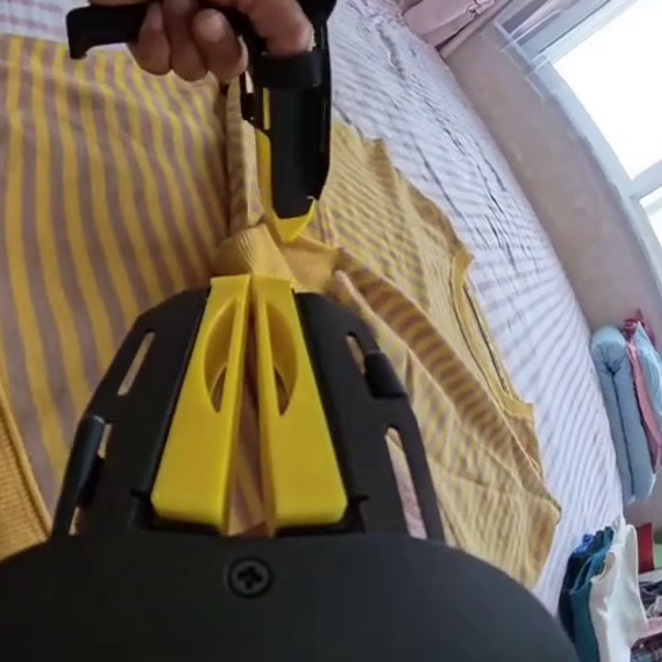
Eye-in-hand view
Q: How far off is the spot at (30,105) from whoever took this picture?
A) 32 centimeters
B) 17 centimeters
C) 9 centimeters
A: B
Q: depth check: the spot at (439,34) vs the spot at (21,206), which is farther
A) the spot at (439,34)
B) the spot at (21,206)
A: A
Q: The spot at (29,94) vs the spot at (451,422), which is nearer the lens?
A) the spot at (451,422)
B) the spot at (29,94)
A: B
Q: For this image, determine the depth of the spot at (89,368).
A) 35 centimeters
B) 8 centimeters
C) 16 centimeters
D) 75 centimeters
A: C
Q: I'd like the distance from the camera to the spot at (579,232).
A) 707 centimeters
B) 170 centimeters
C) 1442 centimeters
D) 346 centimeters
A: B
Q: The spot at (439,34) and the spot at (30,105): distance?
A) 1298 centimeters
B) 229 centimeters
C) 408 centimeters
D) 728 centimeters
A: B
